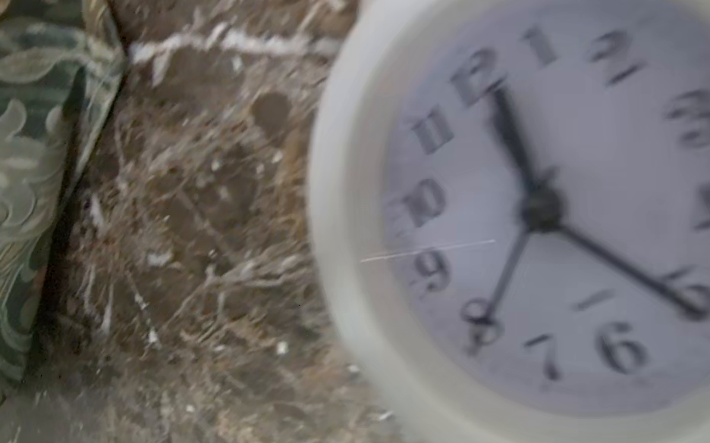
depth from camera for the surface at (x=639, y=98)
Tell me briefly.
Estimated at 7 centimeters.

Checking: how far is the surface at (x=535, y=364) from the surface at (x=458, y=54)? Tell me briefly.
They're about 5 centimeters apart.

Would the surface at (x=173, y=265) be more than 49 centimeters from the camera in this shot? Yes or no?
no

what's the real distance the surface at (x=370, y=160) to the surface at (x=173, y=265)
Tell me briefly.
That's roughly 13 centimeters.

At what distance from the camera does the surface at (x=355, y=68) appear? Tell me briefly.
9 centimeters, roughly.

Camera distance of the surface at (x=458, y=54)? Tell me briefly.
Maybe 8 centimeters.

